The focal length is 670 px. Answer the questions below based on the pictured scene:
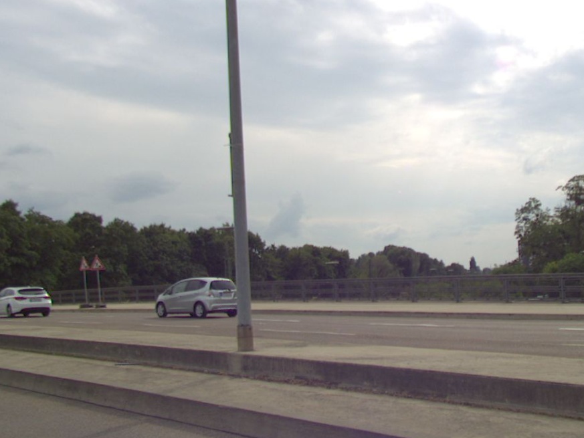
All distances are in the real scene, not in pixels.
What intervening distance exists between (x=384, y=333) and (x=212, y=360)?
7045 millimetres

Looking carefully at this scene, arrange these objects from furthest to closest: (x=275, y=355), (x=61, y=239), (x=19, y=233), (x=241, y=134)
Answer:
(x=61, y=239), (x=19, y=233), (x=241, y=134), (x=275, y=355)

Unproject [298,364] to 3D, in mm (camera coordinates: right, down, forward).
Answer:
(86, 1719, 7999)

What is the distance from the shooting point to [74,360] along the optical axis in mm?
11681

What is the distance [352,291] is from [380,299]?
5.21 feet

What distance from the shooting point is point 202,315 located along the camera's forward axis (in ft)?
81.4

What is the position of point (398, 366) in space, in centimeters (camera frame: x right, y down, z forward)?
(117, 157, 715)

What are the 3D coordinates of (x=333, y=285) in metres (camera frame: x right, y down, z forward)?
(1.97, 3.04, 31.10)

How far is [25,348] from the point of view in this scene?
13.8 meters

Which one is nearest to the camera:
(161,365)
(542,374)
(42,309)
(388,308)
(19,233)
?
(542,374)

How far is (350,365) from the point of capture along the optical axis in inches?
292

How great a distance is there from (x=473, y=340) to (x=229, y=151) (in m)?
6.26

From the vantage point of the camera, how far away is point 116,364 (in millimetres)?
10809

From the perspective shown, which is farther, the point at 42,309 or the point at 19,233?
the point at 19,233

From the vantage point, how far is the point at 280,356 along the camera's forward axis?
842 cm

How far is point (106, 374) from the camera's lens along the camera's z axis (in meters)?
9.77

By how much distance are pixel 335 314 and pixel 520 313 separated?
756cm

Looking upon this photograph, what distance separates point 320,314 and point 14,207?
6119 cm

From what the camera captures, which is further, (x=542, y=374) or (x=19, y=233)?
(x=19, y=233)

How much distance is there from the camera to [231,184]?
9452 mm

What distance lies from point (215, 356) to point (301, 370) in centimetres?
173

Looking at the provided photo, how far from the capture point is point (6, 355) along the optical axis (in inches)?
530
